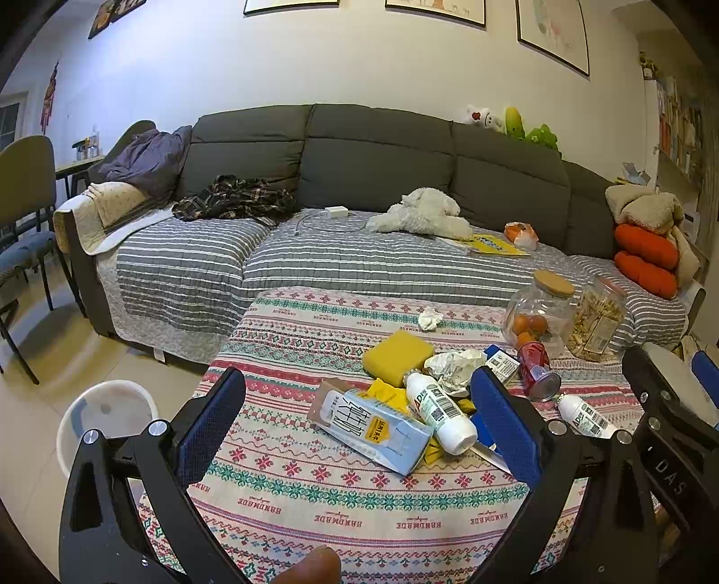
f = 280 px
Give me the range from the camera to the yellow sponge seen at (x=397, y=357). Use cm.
Close to 34.4cm.

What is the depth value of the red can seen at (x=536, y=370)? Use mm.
Around 307mm.

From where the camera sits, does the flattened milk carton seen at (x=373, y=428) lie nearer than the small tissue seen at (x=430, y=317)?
Yes.

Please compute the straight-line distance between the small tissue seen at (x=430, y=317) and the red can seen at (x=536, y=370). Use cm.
My estimate is 19.9cm.

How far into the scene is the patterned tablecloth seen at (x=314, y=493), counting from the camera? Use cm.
Roughly 20.2cm.

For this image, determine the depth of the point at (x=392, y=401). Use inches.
Looks like 11.9in.

